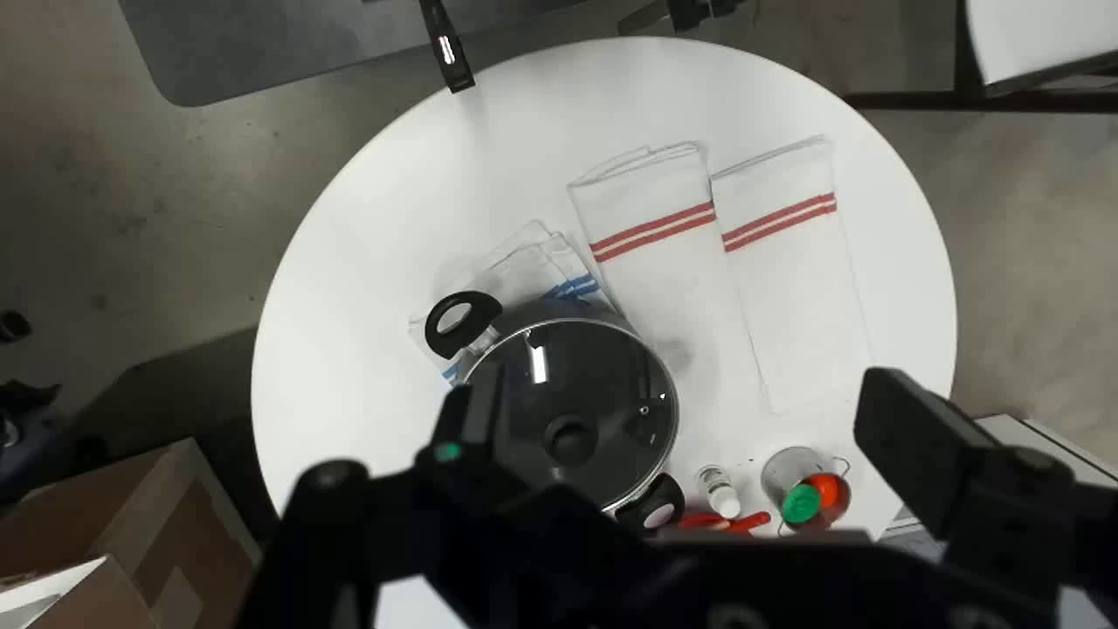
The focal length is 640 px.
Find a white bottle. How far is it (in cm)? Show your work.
Position in the image: (716, 486)
Opposite edges: (706, 466), (732, 517)
Size in the image = √((732 − 706)² + (517 − 466)²) = 57 px
Real size ≈ 7.4 cm
Distance from the camera = focal length × real size / size in the image = 640 × 7.4 / 57 = 83.1 cm
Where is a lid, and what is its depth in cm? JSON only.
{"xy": [583, 433], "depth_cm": 65.0}
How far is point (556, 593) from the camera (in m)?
0.09
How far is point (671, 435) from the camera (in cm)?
72.5
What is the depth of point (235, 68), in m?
0.51
